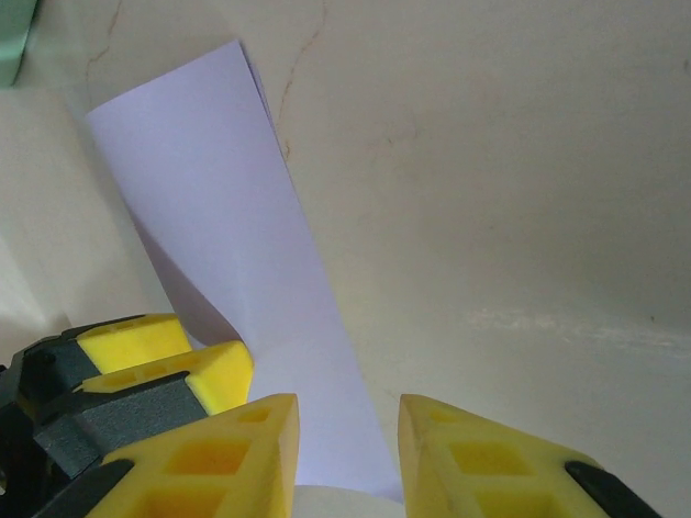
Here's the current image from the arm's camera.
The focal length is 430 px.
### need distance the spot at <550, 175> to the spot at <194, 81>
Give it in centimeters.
13.5 cm

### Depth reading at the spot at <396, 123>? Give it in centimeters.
11.5 cm

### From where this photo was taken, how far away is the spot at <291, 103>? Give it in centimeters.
13.7 cm

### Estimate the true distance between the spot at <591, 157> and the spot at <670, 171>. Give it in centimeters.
1.4 cm

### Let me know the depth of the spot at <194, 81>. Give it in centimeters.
16.6 cm

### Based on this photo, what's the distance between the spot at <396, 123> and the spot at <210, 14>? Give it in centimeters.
8.2 cm

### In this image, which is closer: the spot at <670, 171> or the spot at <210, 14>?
the spot at <670, 171>

